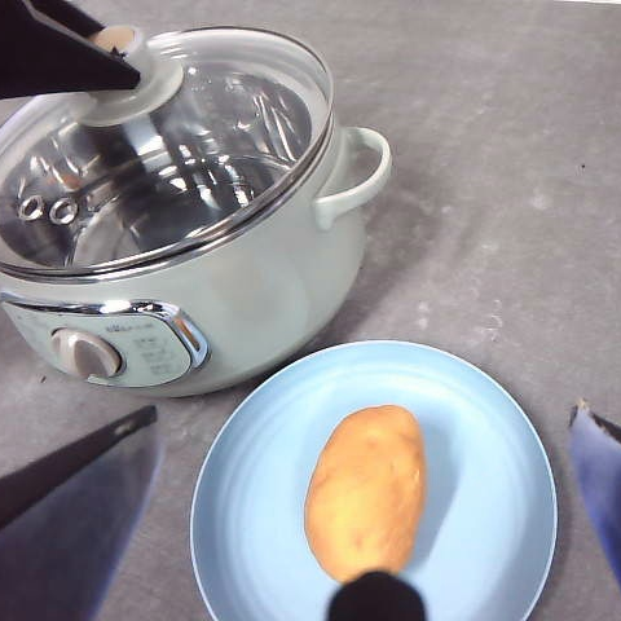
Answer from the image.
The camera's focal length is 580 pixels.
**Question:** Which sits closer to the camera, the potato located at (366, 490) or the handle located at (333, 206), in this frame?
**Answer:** The potato is closer to the camera.

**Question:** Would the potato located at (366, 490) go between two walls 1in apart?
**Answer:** No.

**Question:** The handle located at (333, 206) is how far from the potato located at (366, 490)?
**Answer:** Best guess: 16cm.

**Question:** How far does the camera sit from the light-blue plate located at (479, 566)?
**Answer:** That's 31cm.

